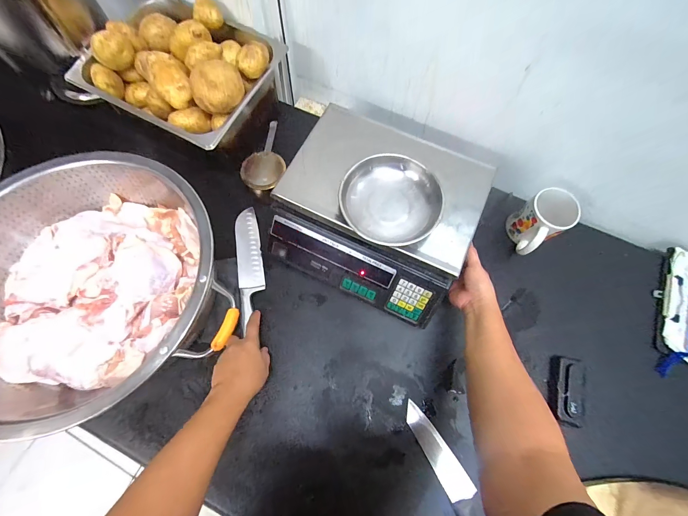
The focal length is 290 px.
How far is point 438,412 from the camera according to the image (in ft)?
1.630

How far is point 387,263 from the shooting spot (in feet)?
1.622

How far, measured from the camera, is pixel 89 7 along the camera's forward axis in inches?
21.66

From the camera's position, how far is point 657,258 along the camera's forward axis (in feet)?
1.942

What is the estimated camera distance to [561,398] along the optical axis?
1.615ft

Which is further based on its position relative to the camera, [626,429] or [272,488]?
[626,429]

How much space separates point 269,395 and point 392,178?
0.424 m

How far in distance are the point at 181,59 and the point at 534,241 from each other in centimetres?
72.5

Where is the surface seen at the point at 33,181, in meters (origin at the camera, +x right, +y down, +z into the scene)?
(-0.473, -0.117, 0.446)

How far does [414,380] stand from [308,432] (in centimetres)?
19.8

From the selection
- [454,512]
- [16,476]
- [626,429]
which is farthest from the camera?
[16,476]

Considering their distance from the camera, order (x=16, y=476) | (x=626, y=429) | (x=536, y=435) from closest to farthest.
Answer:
(x=536, y=435) → (x=626, y=429) → (x=16, y=476)

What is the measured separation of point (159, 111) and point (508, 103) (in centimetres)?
63.7

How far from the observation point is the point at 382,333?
52.8 centimetres

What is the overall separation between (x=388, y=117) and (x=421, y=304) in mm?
421

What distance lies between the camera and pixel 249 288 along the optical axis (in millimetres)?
549

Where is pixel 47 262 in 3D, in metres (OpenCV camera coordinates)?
(-0.463, 0.007, 0.456)

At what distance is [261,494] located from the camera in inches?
17.58

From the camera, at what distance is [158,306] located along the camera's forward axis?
0.435 meters

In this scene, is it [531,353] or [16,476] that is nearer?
[531,353]

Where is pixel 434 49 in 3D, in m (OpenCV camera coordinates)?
(0.160, -0.366, 0.513)

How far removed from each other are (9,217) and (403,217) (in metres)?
0.614

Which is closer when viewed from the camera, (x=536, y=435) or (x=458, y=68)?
(x=536, y=435)
